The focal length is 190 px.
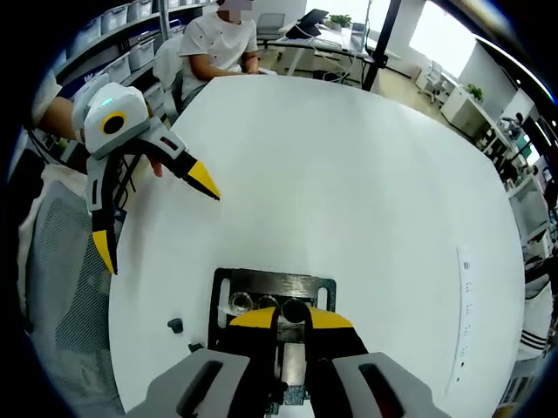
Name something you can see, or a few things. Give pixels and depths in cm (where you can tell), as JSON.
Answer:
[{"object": "stopper", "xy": [293, 311], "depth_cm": 12.0}, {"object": "window", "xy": [434, 24]}]

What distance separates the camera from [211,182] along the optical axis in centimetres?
19.3

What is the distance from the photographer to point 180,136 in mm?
284

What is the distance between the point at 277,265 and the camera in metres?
0.210

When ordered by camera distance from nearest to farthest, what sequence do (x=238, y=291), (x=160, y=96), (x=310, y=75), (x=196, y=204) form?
(x=238, y=291)
(x=196, y=204)
(x=160, y=96)
(x=310, y=75)

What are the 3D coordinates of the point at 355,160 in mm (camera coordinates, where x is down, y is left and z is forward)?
(-103, -112, 283)

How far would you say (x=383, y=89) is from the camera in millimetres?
2074

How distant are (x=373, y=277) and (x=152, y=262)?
0.291 meters

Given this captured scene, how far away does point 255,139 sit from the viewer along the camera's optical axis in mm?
285

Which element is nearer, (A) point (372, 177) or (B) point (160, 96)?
(A) point (372, 177)

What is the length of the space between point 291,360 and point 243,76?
2.058ft

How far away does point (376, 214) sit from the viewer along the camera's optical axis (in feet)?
0.805

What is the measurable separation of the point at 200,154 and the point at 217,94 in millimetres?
218

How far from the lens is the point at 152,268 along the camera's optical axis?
0.628 ft

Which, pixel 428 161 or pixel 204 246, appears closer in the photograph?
pixel 204 246

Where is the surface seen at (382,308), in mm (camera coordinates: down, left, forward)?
(110, -119, 195)

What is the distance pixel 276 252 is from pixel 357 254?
102mm

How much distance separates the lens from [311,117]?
1.057 feet
